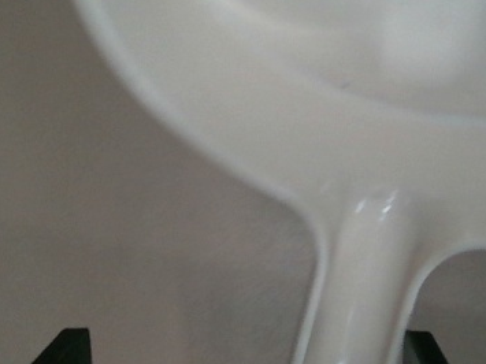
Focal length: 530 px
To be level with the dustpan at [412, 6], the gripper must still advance 30 mm.
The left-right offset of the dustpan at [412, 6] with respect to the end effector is 56 mm right.
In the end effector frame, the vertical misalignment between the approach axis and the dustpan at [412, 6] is 114 mm up.
